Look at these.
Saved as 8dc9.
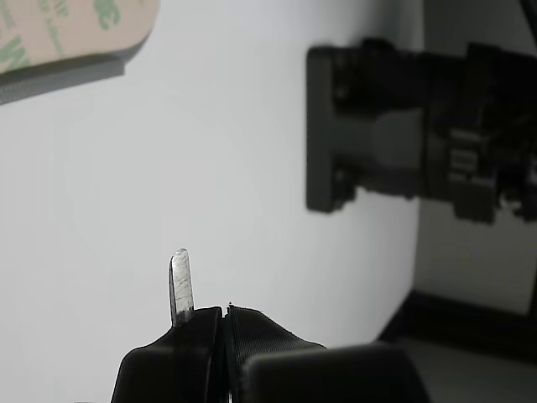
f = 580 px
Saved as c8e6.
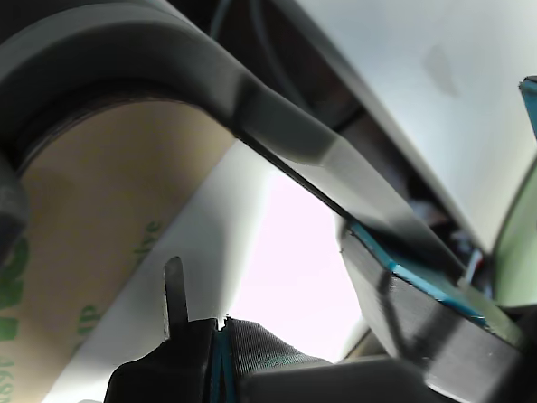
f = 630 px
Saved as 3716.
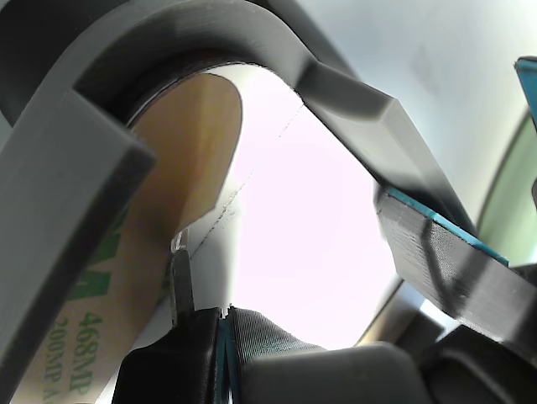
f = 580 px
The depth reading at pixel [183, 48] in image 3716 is 0.10 metres.
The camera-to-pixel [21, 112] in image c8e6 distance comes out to 0.09 metres.
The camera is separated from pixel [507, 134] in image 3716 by 0.49 metres.
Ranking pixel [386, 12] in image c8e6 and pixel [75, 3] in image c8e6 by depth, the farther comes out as pixel [386, 12] in image c8e6.
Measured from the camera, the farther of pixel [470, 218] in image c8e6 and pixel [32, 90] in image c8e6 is pixel [470, 218] in image c8e6.
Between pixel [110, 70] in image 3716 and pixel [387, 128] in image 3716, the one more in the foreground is pixel [110, 70] in image 3716.
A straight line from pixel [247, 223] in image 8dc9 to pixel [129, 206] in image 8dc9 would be 0.12 metres long.
